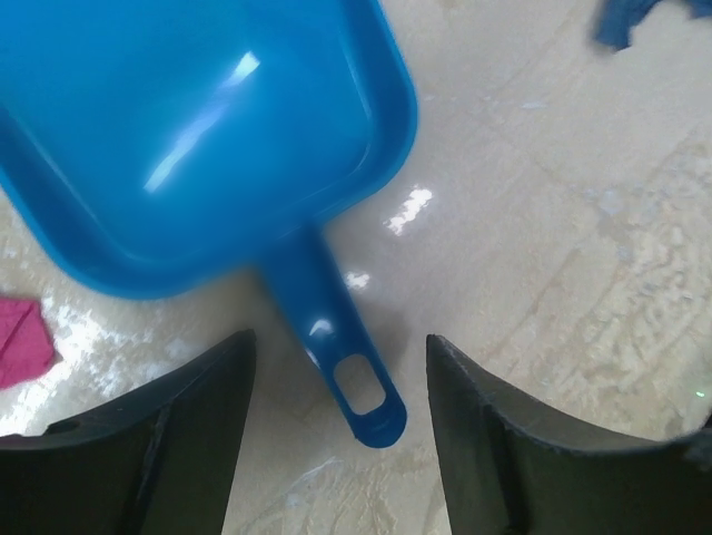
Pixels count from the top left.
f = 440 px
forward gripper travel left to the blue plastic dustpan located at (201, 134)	0.05m.
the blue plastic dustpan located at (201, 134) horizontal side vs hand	Left.
